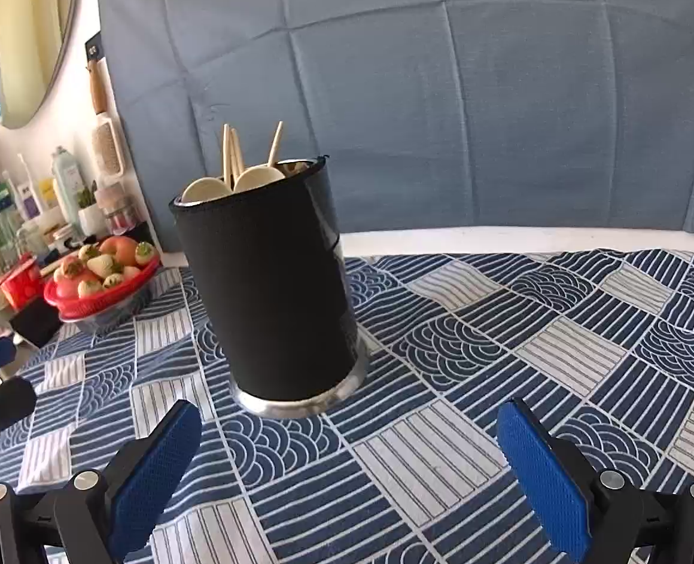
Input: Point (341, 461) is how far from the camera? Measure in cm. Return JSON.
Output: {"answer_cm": 21.0}
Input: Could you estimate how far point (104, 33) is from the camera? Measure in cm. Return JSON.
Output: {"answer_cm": 46.0}
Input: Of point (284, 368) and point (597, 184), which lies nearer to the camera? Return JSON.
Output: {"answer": "point (284, 368)"}
